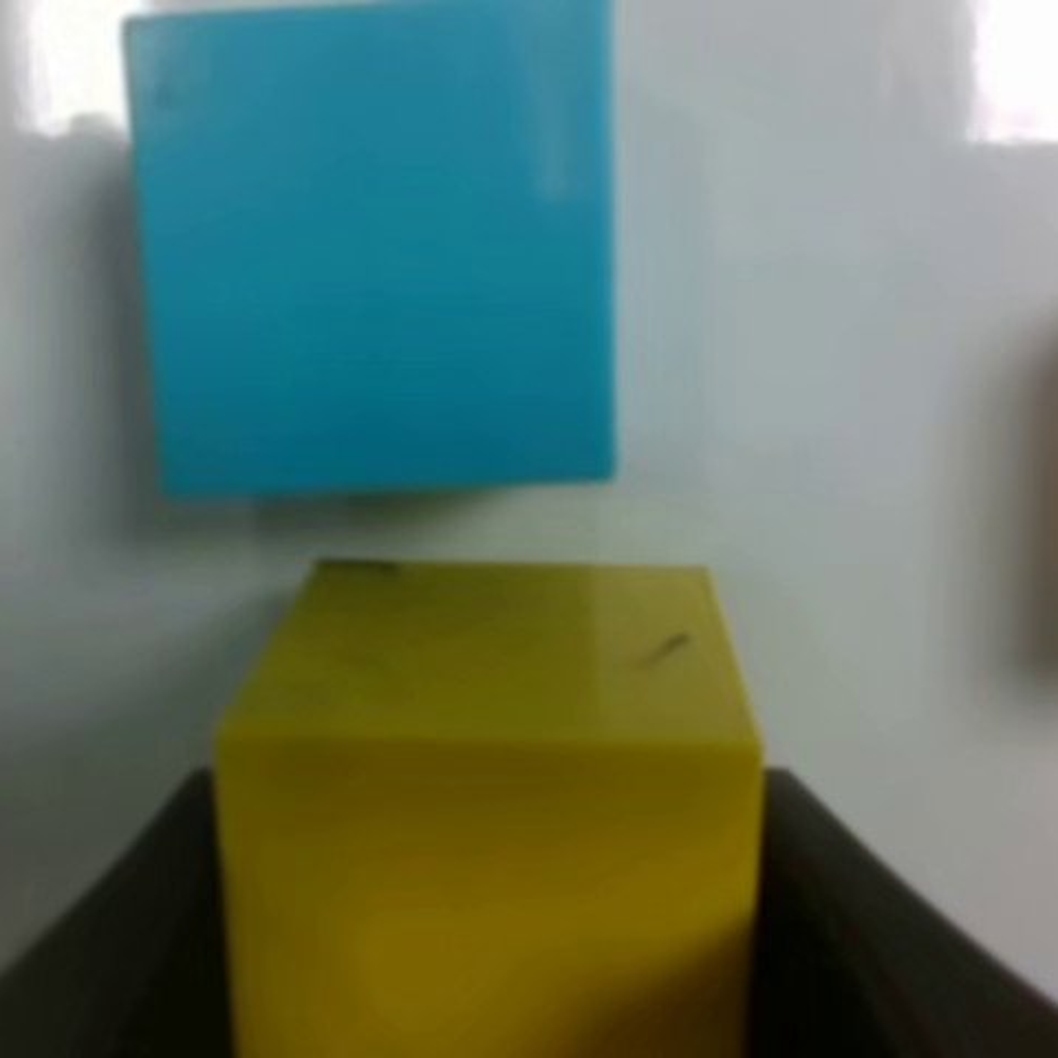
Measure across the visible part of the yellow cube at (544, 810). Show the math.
Actual size: about 3.9 cm
Edges: (219, 810), (761, 810)
Size in pixels = 761 - 219 = 542 px
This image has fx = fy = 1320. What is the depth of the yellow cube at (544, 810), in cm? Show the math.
Depth = focal length * actual size / size in pixels = 1320 * 3.9 / 542 = 9.5 cm
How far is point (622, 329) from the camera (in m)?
0.157
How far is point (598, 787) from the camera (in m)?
0.095
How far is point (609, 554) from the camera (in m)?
0.161
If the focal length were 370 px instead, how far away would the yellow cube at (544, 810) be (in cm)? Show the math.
Depth = focal length * actual size / size in pixels = 370 * 3.9 / 542 = 2.7 cm
